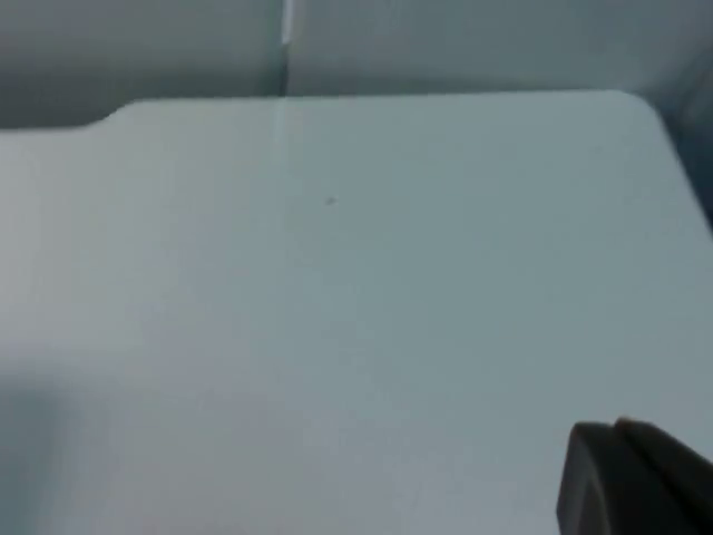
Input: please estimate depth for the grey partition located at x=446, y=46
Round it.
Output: Its depth is about 26 inches.
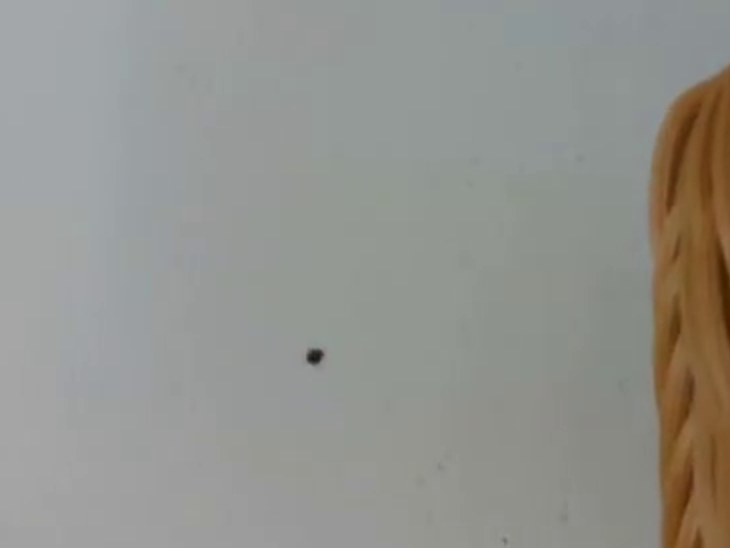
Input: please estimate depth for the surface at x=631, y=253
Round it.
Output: Its depth is about 7 inches.
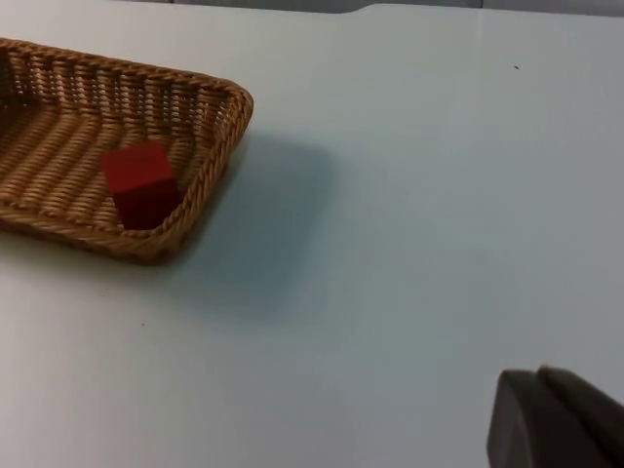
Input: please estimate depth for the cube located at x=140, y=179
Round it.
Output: Its depth is about 19 inches.
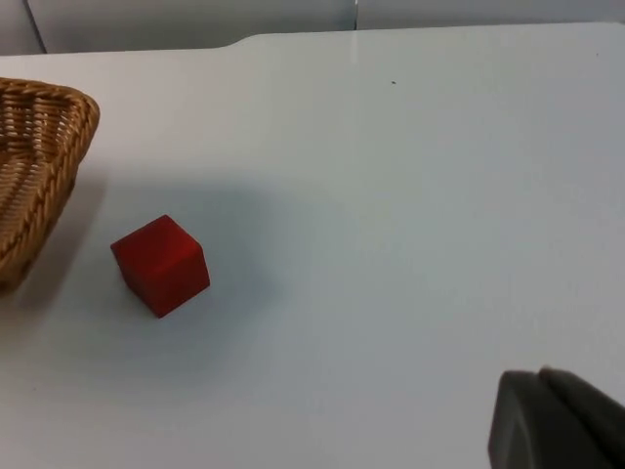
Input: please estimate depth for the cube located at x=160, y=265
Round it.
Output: Its depth is about 17 inches.
